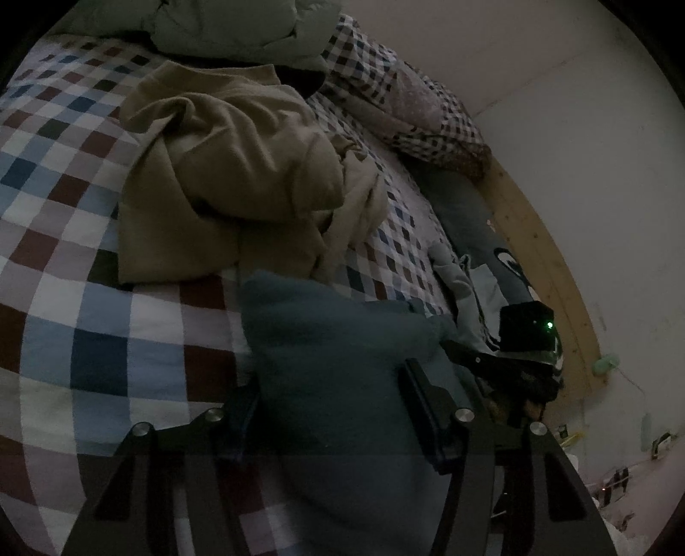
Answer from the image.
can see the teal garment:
1.
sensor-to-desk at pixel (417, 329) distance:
Not in view.
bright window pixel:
Bright window not visible.
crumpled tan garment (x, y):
(240, 170)
